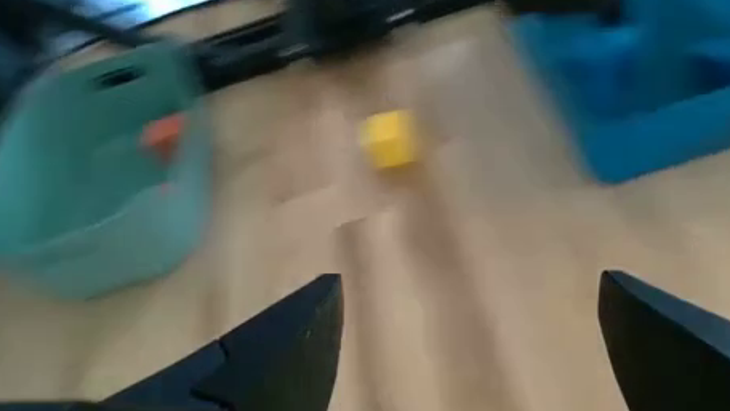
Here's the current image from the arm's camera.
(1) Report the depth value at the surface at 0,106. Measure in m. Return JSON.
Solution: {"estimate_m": 0.553}
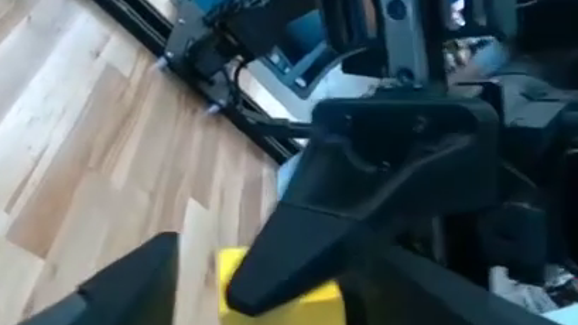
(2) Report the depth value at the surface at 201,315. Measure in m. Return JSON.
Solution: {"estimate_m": 0.481}
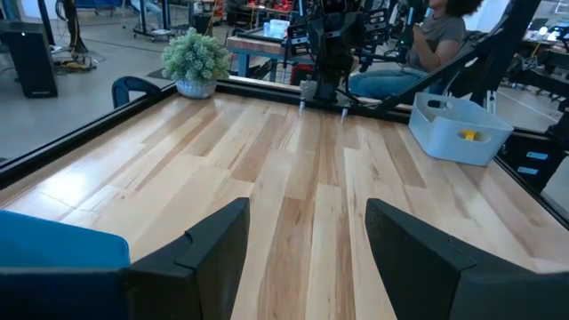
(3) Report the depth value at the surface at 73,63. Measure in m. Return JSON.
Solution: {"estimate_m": 3.209}
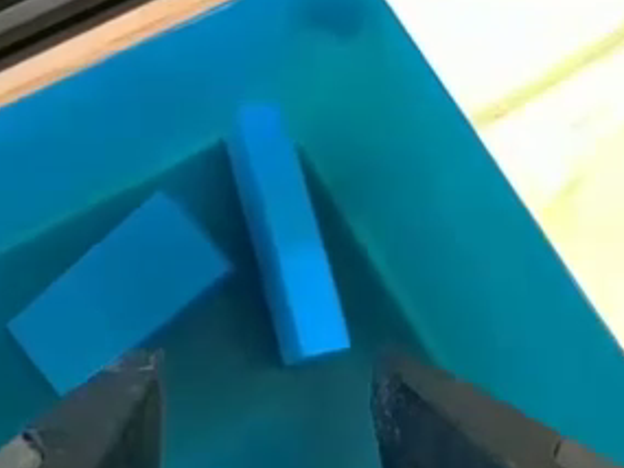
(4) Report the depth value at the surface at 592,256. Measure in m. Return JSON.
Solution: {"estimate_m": 0.257}
